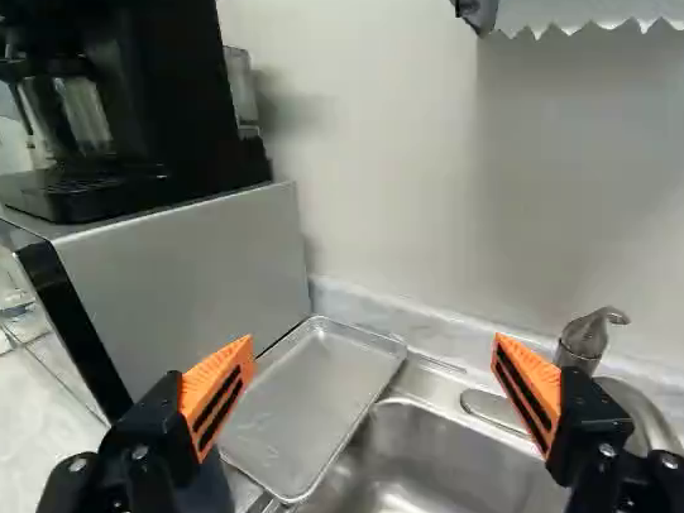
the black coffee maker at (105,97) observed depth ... 15.9 in.
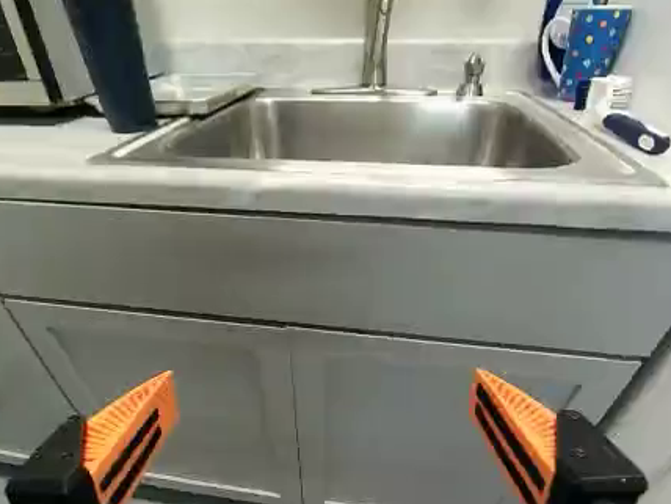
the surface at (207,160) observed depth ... 17.6 in.
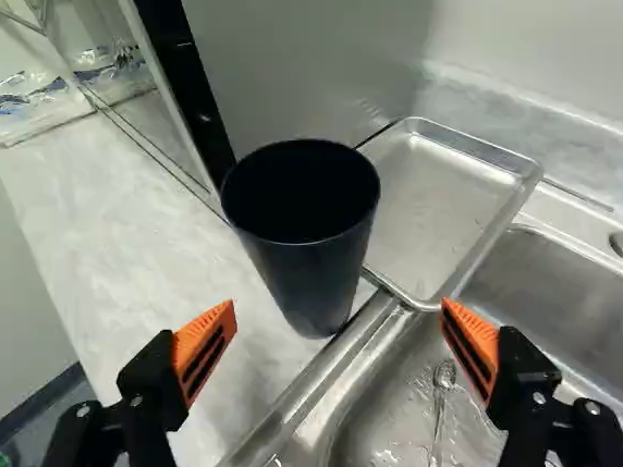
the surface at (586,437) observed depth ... 3.0 in.
